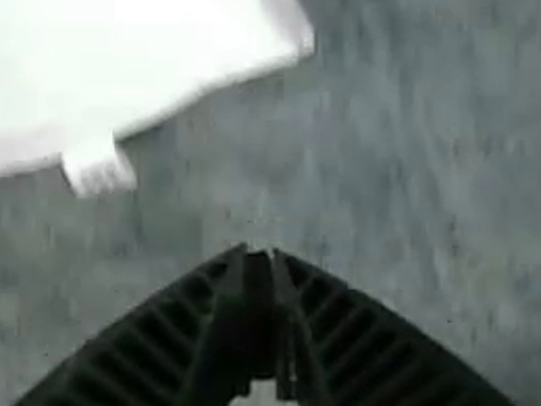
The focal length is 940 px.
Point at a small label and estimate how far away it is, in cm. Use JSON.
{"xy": [94, 167], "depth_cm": 21.3}
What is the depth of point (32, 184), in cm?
22.1
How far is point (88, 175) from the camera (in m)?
0.22
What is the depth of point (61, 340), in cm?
24.3
